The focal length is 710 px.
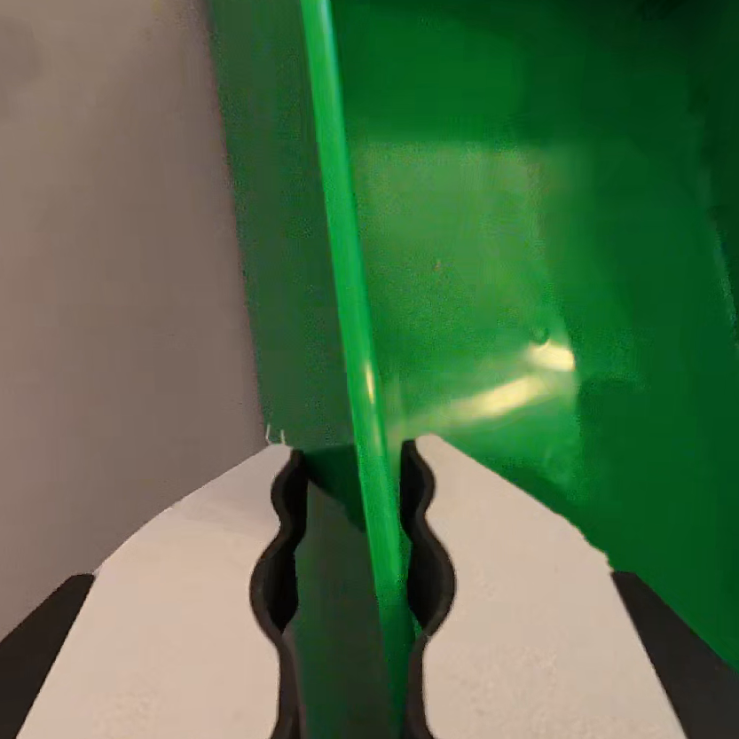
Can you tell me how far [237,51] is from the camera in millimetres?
186

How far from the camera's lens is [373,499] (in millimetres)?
106

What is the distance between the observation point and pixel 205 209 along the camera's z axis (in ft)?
0.717

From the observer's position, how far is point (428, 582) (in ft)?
0.322

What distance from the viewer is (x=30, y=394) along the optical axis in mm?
182

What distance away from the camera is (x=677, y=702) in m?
0.071

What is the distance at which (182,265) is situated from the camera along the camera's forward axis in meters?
0.209

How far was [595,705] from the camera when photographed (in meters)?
0.070
